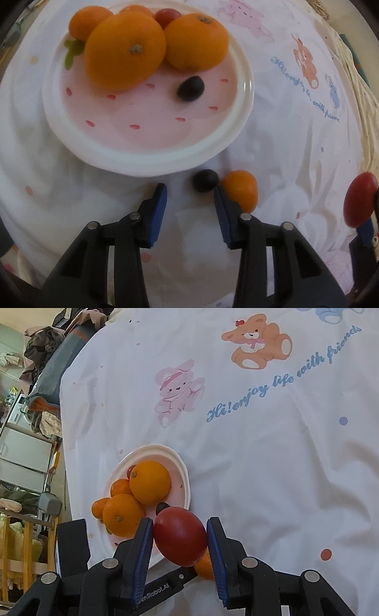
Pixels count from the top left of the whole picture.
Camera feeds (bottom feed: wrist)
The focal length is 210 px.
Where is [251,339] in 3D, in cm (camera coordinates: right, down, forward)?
(10.4, -20.3, 29.4)

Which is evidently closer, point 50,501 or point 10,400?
point 50,501

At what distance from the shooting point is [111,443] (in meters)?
0.427

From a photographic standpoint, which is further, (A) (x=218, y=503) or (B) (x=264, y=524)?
(A) (x=218, y=503)

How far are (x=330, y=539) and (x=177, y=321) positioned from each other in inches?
21.33

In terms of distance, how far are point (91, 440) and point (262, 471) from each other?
399mm

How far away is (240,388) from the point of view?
278 millimetres

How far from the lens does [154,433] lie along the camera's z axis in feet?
1.185

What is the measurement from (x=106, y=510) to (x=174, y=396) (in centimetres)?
22.5

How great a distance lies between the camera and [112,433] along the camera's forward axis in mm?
437

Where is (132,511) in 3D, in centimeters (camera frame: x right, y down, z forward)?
(-8.0, 6.9, 28.2)

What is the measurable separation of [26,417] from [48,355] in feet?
6.940

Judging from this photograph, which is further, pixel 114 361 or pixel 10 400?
pixel 10 400

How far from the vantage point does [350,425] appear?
0.551 feet

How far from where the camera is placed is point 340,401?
0.182 metres

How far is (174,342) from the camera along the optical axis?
42.6cm

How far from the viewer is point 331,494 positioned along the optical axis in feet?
0.550
